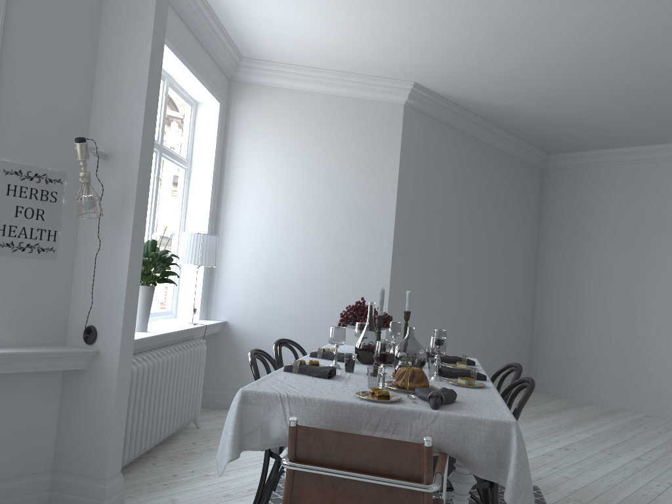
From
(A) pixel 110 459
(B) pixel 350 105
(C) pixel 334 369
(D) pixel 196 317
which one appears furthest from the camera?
(B) pixel 350 105

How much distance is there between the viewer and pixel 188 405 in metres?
4.47

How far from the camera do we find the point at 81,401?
302 cm

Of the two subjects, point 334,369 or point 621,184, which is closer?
point 334,369

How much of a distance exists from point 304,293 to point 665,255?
15.4 feet

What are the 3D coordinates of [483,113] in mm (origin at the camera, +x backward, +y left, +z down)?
(-6644, -1690, -1577)

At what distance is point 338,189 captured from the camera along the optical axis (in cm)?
579

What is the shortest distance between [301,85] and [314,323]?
2.34 m

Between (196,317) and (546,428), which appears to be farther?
(546,428)

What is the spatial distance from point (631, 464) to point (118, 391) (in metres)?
4.12

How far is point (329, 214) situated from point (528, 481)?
397cm

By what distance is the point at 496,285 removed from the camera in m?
7.48

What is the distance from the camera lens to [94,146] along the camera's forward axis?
311 cm

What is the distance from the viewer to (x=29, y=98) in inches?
114

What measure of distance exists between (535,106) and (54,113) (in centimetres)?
491

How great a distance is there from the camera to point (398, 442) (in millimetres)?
1812

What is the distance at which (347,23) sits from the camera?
464 centimetres

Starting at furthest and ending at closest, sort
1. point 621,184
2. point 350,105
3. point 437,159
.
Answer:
point 621,184, point 437,159, point 350,105

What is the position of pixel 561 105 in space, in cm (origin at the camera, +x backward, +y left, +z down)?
(-613, -238, -155)

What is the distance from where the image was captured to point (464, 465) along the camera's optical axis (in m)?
2.17

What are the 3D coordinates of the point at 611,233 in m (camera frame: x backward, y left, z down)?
(-7.69, -3.64, -0.24)

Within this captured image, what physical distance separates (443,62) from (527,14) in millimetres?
1100

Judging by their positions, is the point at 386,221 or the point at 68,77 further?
the point at 386,221
